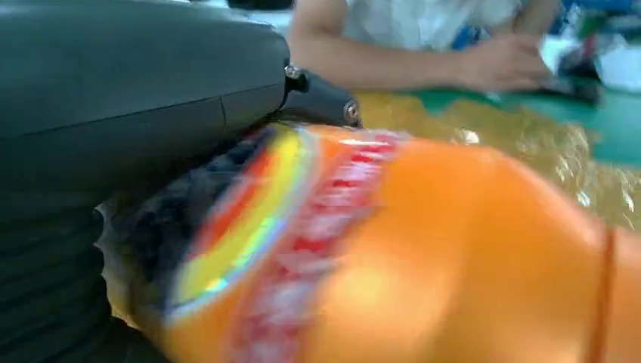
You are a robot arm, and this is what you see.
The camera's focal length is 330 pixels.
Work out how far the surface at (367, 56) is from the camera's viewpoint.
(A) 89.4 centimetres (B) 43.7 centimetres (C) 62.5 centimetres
B
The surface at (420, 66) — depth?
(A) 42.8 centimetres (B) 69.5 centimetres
A
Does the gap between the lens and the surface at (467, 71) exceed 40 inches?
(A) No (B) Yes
A
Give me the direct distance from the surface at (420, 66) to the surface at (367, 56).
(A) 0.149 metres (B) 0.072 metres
B
